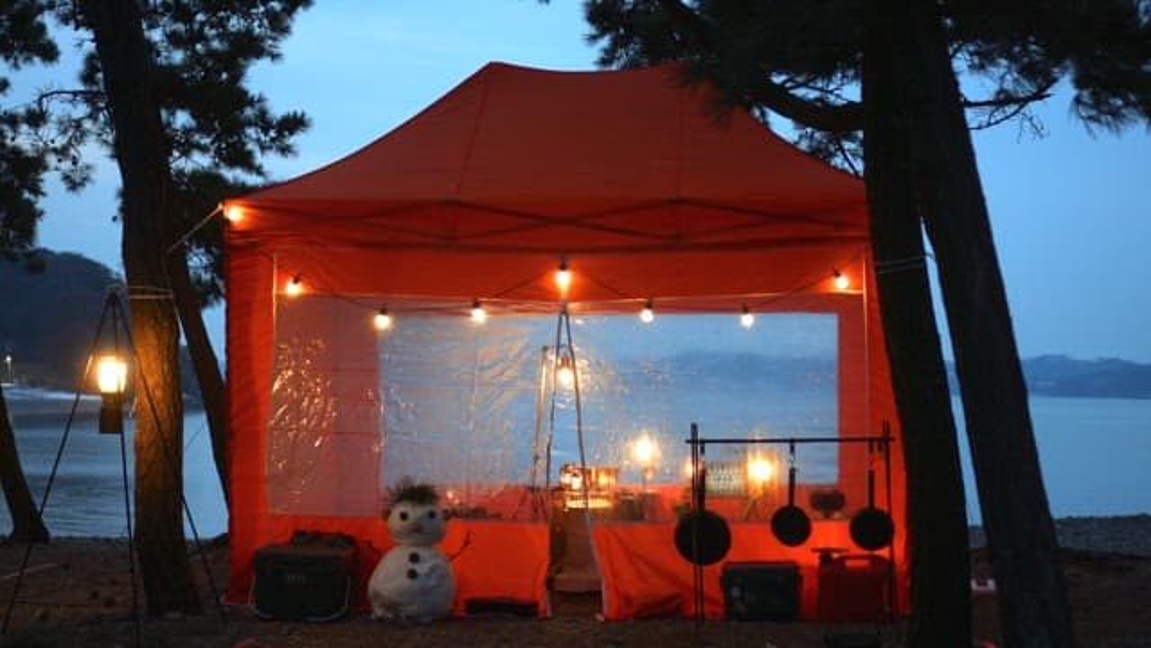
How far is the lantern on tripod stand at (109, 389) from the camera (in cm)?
590.2
